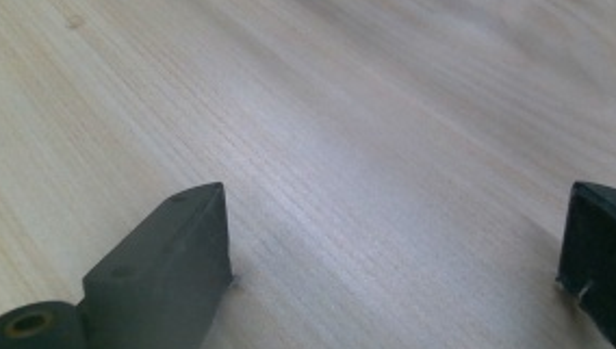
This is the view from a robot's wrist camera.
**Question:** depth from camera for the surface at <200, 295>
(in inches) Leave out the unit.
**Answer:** 3.2

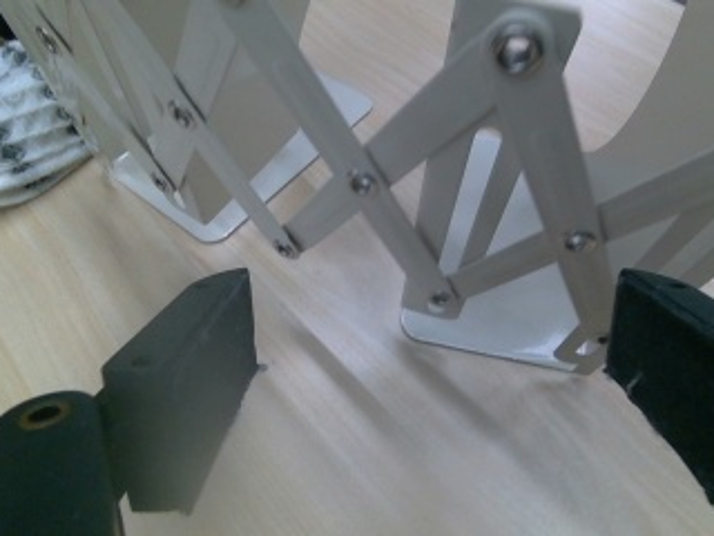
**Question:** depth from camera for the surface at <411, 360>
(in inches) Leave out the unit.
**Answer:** 8.4

